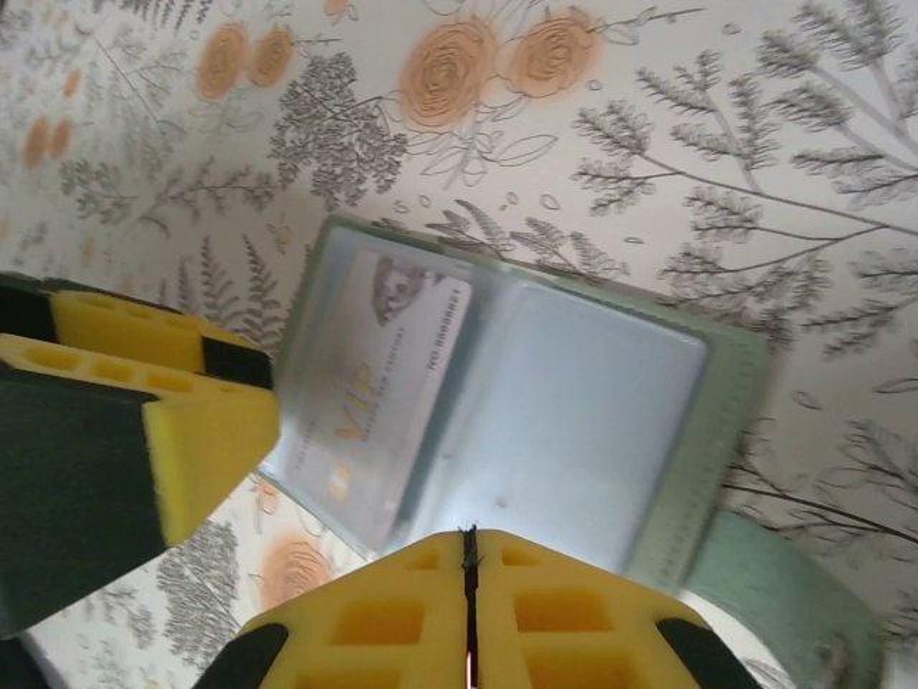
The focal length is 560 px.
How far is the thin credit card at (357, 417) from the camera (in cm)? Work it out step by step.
Actual size: about 8.7 cm
Endpoints: (325, 511), (411, 263)
Apparent size = sqrt((411 - 325)^2 + (511 - 263)^2) = 262 px
Distance from the camera = focal length * actual size / apparent size = 560 * 8.7 / 262 = 18.6 cm
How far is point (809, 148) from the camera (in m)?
0.133
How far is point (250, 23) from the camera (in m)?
0.269
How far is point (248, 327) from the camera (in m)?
0.237
